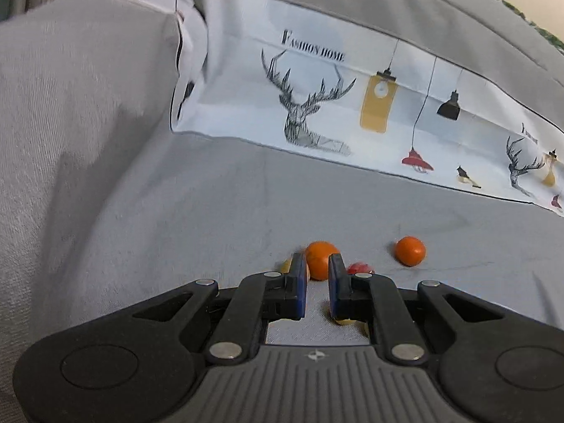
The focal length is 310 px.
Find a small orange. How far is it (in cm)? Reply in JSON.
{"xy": [410, 250], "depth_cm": 35.6}
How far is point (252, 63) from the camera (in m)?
0.495
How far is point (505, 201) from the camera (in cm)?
64.0
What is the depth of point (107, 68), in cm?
18.1
